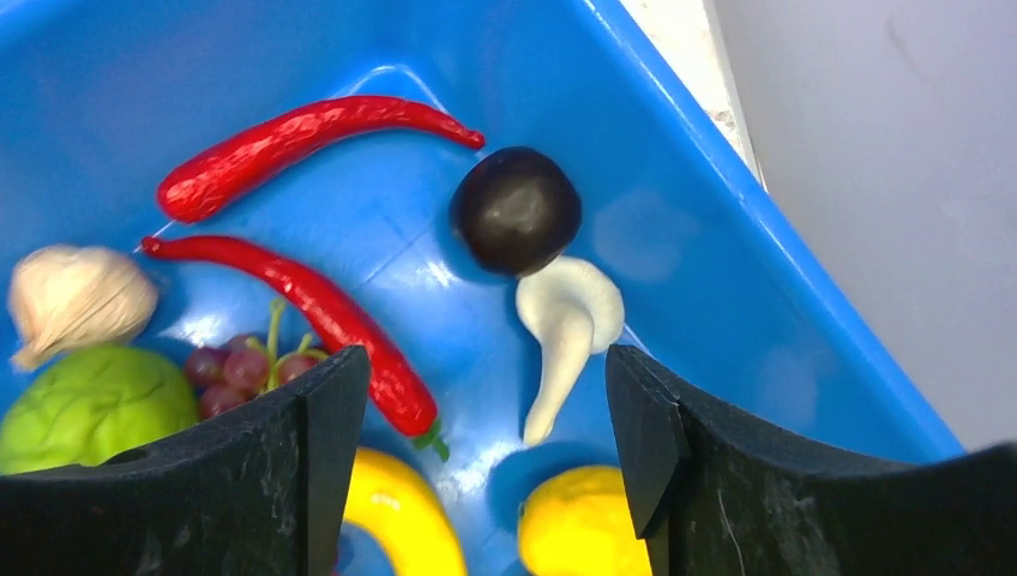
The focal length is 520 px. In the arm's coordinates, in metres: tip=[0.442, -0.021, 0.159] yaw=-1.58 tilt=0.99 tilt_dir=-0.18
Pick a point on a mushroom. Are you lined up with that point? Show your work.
Mushroom: at (570, 306)
Spot straight below the gripper: (434, 348)
Offset right in the image: about 0.069 m
Offset up in the image: about 0.021 m
Image right, in the arm's axes = (cos(yaw), sin(yaw)) = (cos(-1.58), sin(-1.58)) = (-0.009, -1.000)
Image up, in the arm's axes = (-sin(yaw), cos(yaw)) = (1.000, -0.009)
Move = offset right * image right + offset up * image up = 0.069 * (-0.009, -1.000) + 0.021 * (1.000, -0.009) = (0.020, -0.069) m
New position = tip + move = (0.442, -0.021) + (0.020, -0.069) = (0.462, -0.090) m
Distance to move = sqrt(0.020^2 + (-0.069)^2) = 0.072 m
Lined up (within 0.02 m)? 0.072 >= 0.02, so no
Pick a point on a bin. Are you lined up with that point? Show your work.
Bin: at (136, 81)
Spot straight below the gripper: (434, 348)
Offset right in the image: about -0.115 m
Offset up in the image: about 0.097 m
Image right, in the arm's axes = (cos(yaw), sin(yaw)) = (cos(-1.58), sin(-1.58)) = (-0.009, -1.000)
Image up, in the arm's axes = (-sin(yaw), cos(yaw)) = (1.000, -0.009)
Move = offset right * image right + offset up * image up = -0.115 * (-0.009, -1.000) + 0.097 * (1.000, -0.009) = (0.098, 0.114) m
New position = tip + move = (0.442, -0.021) + (0.098, 0.114) = (0.540, 0.093) m
Distance to move = sqrt(0.098^2 + 0.114^2) = 0.150 m
Lined up (within 0.02 m)? 0.150 >= 0.02, so no
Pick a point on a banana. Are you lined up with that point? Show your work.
Banana: at (393, 507)
Spot straight below the gripper: (434, 348)
Offset right in the image: about -0.022 m
Offset up in the image: about -0.069 m
Image right, in the arm's axes = (cos(yaw), sin(yaw)) = (cos(-1.58), sin(-1.58)) = (-0.009, -1.000)
Image up, in the arm's axes = (-sin(yaw), cos(yaw)) = (1.000, -0.009)
Move = offset right * image right + offset up * image up = -0.022 * (-0.009, -1.000) + (-0.069) * (1.000, -0.009) = (-0.069, 0.023) m
New position = tip + move = (0.442, -0.021) + (-0.069, 0.023) = (0.373, 0.002) m
Distance to move = sqrt((-0.069)^2 + 0.023^2) = 0.073 m
Lined up (within 0.02 m)? 0.073 >= 0.02, so no
